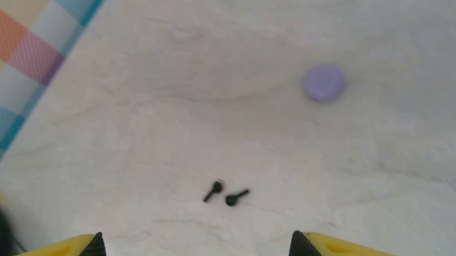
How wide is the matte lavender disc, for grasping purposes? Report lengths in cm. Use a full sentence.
The span of the matte lavender disc from edge to edge is 5.2 centimeters.
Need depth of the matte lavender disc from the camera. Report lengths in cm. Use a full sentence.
The range from the camera to the matte lavender disc is 41.2 centimeters.
